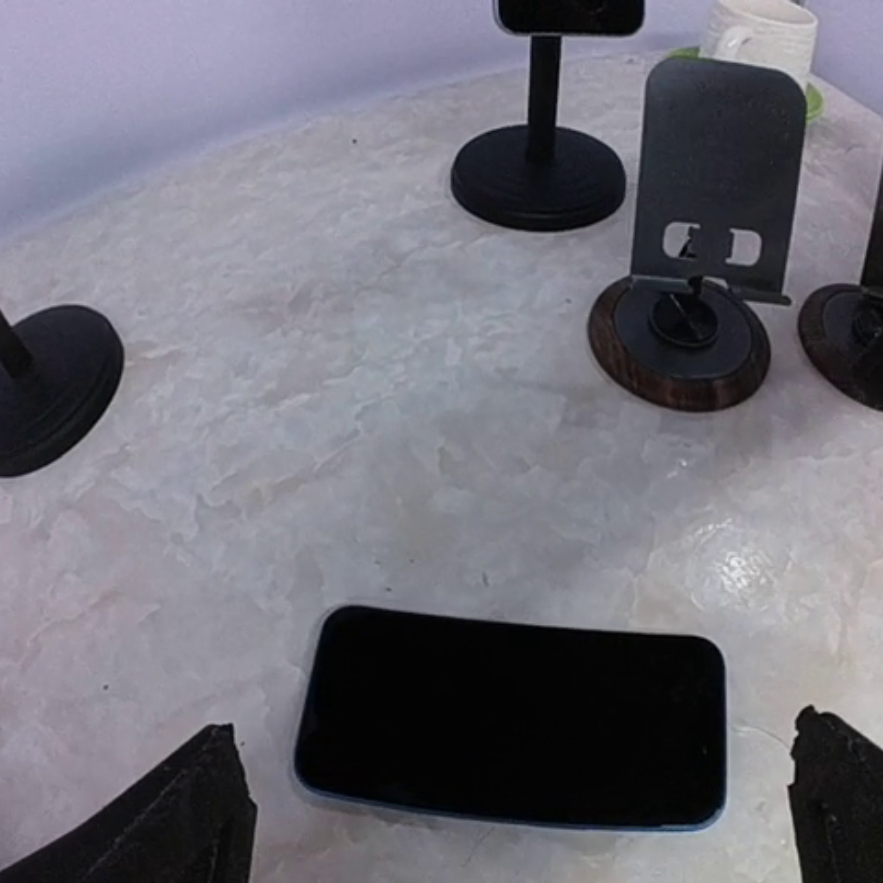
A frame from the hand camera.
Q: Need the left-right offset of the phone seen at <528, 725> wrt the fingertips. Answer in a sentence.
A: To be in line with the phone seen at <528, 725>, the fingertips should slide 0.2 in right.
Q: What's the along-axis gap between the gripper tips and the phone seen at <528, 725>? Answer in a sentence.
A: For the fingertips to be even with the phone seen at <528, 725>, the arm must advance 3.2 in.
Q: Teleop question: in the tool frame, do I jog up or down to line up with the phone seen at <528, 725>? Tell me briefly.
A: Move the gripper down.
